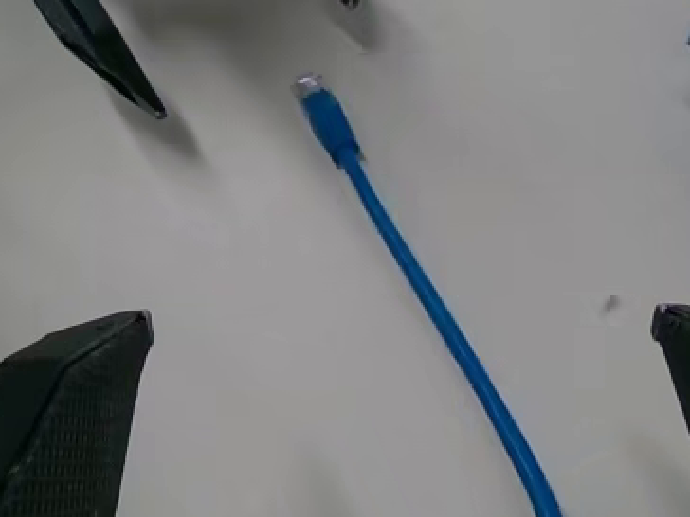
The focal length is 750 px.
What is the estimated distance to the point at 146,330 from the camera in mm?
100

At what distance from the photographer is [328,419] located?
0.182 metres

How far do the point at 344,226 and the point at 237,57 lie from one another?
0.085 m

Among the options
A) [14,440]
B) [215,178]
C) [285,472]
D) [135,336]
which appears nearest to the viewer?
[14,440]

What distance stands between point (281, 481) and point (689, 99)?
163 millimetres

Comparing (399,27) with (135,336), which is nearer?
(135,336)

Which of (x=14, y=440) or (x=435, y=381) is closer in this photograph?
(x=14, y=440)

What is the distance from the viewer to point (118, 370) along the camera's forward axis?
0.291 ft

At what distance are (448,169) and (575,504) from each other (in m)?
0.102

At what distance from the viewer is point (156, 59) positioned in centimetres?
26.5

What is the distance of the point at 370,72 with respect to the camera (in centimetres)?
25.1

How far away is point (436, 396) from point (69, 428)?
0.121m

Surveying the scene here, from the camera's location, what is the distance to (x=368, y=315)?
19.8cm

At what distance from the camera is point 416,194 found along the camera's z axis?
8.61 inches

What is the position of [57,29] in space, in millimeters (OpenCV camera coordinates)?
(-89, -71, 228)

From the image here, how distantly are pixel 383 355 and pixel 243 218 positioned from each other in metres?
0.063

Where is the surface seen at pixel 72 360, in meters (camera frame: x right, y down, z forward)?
(-0.029, 0.011, 0.078)

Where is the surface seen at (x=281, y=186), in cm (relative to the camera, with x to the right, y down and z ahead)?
(-1.9, -2.2, 22.8)

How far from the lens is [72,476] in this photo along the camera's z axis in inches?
2.89

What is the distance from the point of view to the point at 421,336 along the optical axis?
0.192 m

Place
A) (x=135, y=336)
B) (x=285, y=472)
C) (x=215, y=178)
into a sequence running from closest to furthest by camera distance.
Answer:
(x=135, y=336)
(x=285, y=472)
(x=215, y=178)

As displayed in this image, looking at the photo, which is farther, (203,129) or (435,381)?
(203,129)

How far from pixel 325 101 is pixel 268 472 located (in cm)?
11.4
